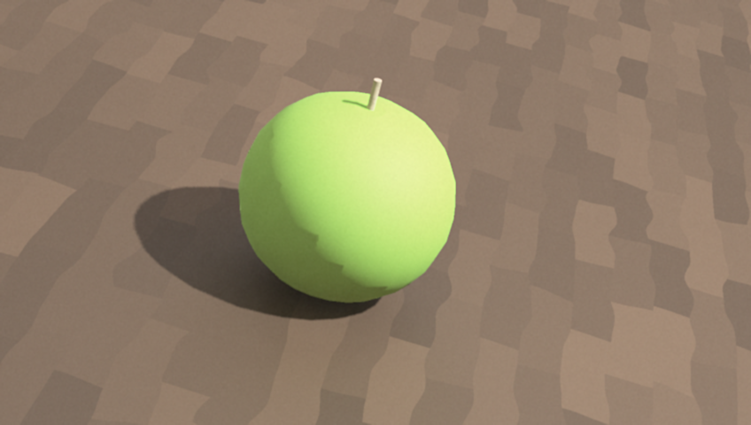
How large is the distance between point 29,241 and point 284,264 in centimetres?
8.4

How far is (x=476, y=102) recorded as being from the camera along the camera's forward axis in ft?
2.04

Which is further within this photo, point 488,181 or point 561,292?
point 488,181

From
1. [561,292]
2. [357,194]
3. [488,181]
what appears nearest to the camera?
[357,194]

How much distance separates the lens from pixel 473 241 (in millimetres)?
513

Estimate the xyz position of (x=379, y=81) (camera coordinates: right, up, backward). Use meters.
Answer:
(0.001, 0.041, -0.431)

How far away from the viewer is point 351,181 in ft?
1.37

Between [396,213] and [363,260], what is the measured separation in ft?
0.06

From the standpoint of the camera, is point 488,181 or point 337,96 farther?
point 488,181

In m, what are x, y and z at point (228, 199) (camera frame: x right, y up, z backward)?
(-0.053, 0.005, -0.497)

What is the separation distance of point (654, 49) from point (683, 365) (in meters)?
0.30

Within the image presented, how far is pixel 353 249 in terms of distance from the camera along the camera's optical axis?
1.384 ft

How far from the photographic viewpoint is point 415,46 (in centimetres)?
66.0

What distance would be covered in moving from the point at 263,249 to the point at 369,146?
48 millimetres

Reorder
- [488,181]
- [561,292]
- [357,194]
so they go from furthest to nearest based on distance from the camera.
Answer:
[488,181] → [561,292] → [357,194]

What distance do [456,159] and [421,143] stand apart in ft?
0.44

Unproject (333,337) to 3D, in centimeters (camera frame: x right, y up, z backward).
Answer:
(-1.3, -4.0, -43.9)

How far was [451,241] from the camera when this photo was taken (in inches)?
20.06

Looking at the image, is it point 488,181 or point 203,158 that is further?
point 488,181

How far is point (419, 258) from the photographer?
43.5 cm

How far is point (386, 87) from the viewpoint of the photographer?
612 millimetres

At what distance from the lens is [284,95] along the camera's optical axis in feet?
1.91

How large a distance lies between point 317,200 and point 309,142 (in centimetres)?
1.9
